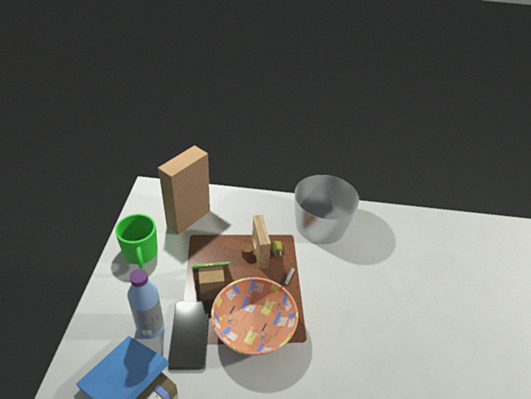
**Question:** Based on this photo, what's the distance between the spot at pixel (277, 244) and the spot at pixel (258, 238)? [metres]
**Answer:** 0.085 m

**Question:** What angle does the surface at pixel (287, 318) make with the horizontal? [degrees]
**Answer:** 48°

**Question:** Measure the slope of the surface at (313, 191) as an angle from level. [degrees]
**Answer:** 82°

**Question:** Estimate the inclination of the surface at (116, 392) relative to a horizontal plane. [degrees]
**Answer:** 22°

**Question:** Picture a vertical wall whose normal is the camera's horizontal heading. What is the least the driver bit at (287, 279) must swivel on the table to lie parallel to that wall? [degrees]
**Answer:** 67°

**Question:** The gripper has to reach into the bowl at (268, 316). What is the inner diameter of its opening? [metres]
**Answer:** 0.160 m

